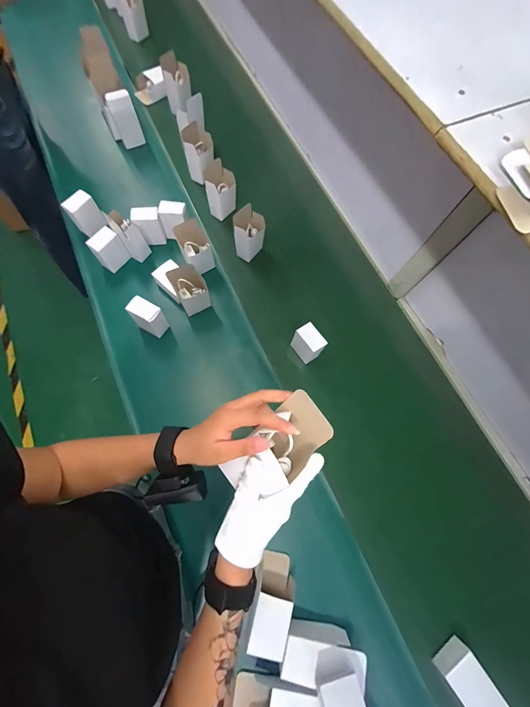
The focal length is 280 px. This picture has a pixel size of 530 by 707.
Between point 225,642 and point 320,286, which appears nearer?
point 225,642

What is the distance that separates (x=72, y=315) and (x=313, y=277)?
5.672 feet

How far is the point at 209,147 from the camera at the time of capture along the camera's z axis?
79.5cm

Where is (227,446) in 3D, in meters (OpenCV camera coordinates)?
(-0.041, 0.101, 0.306)

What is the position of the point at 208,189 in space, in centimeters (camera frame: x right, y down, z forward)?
(-15.0, -43.5, 74.5)

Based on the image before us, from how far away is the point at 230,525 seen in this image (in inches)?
12.34

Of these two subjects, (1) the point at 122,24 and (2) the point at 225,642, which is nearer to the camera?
(2) the point at 225,642

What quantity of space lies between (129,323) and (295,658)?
29.28 inches

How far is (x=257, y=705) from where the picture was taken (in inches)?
19.10

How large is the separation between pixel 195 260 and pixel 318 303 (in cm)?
35.1

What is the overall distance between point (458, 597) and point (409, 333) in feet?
2.060

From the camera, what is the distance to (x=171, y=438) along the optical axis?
34.2 centimetres

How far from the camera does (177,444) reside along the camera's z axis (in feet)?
1.102

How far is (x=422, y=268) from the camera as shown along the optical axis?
2.217 ft

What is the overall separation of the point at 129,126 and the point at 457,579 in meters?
1.506

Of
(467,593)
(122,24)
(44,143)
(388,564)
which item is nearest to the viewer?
(467,593)

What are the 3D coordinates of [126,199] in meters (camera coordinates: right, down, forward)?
(-0.503, -0.559, 1.016)

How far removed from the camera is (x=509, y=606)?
61.0 cm

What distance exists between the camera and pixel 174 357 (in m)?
0.710

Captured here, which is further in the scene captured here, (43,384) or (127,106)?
(43,384)

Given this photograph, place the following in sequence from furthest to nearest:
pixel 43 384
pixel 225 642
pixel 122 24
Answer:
1. pixel 43 384
2. pixel 122 24
3. pixel 225 642

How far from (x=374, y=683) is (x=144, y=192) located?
1.472 meters

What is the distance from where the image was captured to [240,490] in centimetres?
31.7
